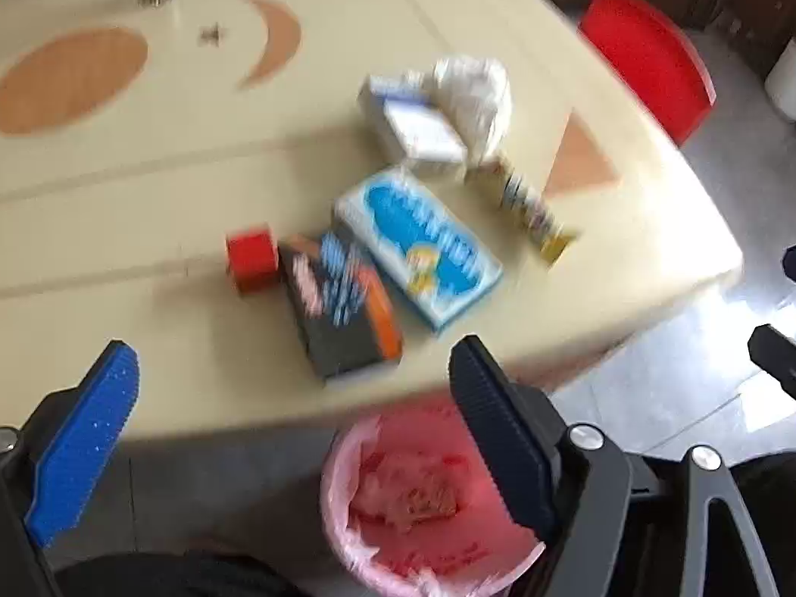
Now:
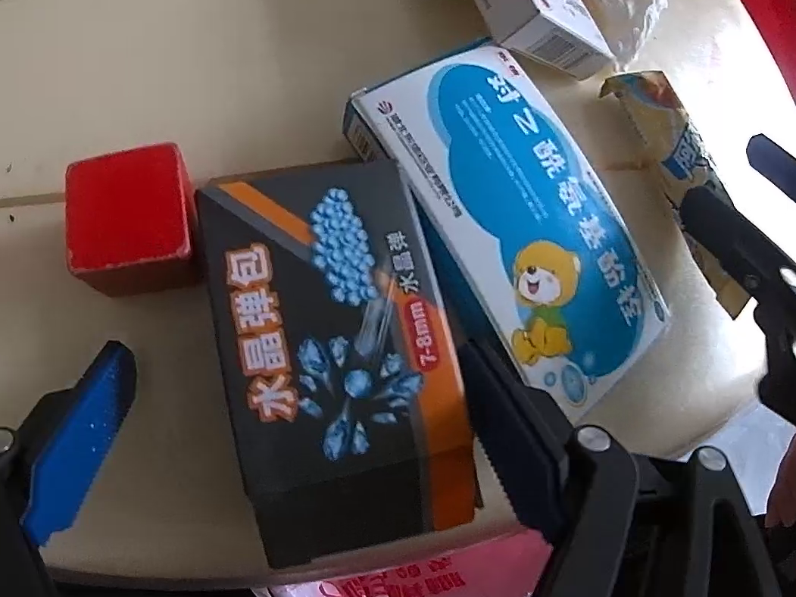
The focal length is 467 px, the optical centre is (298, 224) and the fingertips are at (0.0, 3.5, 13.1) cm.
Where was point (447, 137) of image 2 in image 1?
[373, 212]
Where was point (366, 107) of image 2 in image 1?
[338, 204]
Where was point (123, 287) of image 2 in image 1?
[251, 287]
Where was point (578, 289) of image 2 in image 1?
[439, 263]
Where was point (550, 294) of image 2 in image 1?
[425, 265]
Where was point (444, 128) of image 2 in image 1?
[371, 208]
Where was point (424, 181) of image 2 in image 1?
[365, 230]
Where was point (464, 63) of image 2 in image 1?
[378, 178]
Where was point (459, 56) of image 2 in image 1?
[376, 175]
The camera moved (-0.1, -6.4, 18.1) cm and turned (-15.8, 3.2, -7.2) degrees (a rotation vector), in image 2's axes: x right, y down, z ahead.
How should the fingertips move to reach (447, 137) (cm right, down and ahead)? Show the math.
In image 1: (373, 212)
Lens distortion: small
Without the rotation = (373, 212) rotated by (15.8, -3.2, 7.2) degrees = (358, 88)
Disparity in x = 358 − 447 = -89 px
Pixels from centre = 358 − 298 = 60 px
Depth = (focal length × move right − pixels from centre × move ahead) ÷ disparity = (467 × (-0.1) − 60 × 18.1) ÷ (-89) = (-46.7 − 1086) ÷ (-89) = -1132.7 ÷ (-89) = 12.7 cm
Right of the camera ≈ 4.3 cm
Down from the camera ≈ -2.5 cm
Offset = (right, down, depth) − fingertips = (4.3, -2.5, 12.7) − (0.0, 3.5, 13.1) = (4.3, -6.0, -0.4) cm
Between the fingers? no
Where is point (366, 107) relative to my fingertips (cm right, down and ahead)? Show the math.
In image 1: (338, 204)
Lens distortion: small
Without the rotation = (338, 204) rotated by (15.8, -3.2, 7.2) degrees = (324, 75)
Disparity in x = 324 − 366 = -42 px
Pixels from centre = 324 − 298 = 26 px
Depth = (focal length × move right − pixels from centre × move ahead) ÷ disparity = (467 × (-0.1) − 26 × 18.1) ÷ (-42) = (-46.7 − 470.6) ÷ (-42) = -517.3 ÷ (-42) = 12.3 cm
Right of the camera ≈ 1.9 cm
Down from the camera ≈ -3.2 cm
Offset = (right, down, depth) − fingertips = (1.9, -3.2, 12.3) − (0.0, 3.5, 13.1) = (1.9, -6.7, -0.8) cm
Between the fingers? no
